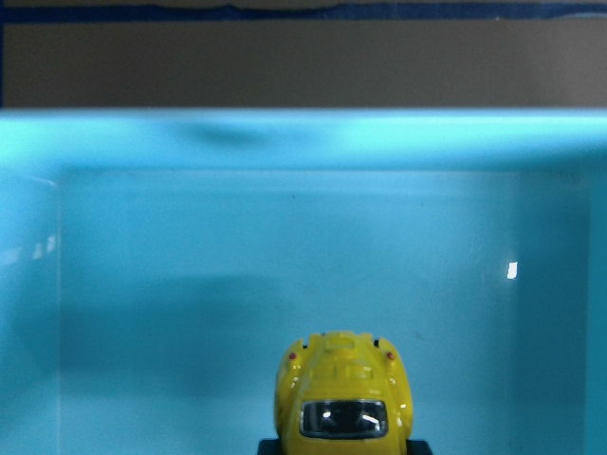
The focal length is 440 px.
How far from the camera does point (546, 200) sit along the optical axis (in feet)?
0.788

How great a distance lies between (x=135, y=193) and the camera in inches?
9.84

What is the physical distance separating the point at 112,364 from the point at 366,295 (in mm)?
151

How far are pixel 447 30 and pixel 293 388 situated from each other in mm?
209

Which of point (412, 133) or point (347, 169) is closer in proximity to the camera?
point (412, 133)

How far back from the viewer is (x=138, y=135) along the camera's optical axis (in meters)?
0.170

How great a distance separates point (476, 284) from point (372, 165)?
88mm

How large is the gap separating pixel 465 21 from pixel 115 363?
0.909 ft

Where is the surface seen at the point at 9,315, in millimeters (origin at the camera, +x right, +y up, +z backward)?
(-153, -46, -226)

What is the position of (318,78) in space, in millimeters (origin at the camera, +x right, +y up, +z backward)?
(8, 84, -248)

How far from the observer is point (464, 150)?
0.640ft

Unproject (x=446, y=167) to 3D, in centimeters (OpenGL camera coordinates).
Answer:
(7.6, 3.2, -23.5)

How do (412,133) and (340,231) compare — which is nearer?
(412,133)

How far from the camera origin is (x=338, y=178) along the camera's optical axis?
245mm

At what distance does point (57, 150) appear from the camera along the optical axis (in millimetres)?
200

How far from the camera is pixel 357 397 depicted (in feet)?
0.428

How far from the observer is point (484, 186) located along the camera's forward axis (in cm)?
24.2

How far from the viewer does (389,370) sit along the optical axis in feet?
0.471

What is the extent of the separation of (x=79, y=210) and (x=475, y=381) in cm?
24.4

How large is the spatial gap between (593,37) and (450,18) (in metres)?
0.080
